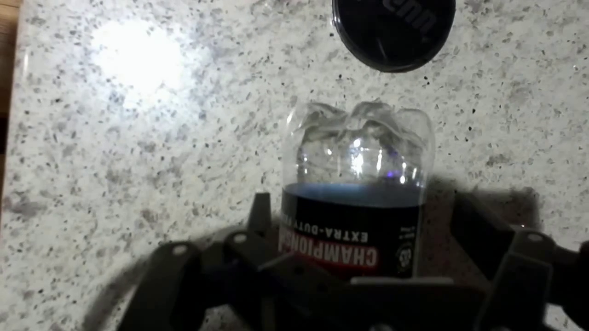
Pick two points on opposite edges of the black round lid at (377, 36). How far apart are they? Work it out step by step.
Physical size ~ 7.0 cm
Edge pixels: (339, 36), (447, 36)
Apparent size = 447 - 339 = 108 px
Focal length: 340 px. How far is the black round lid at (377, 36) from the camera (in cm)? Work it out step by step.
Distance = focal length * physical size / apparent size = 340 * 7.0 / 108 = 22.0 cm
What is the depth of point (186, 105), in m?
0.203
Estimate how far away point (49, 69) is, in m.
0.191
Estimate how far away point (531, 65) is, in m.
0.232
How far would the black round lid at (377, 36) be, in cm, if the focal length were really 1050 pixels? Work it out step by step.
Distance = focal length * physical size / apparent size = 1050 * 7.0 / 108 = 68.1 cm
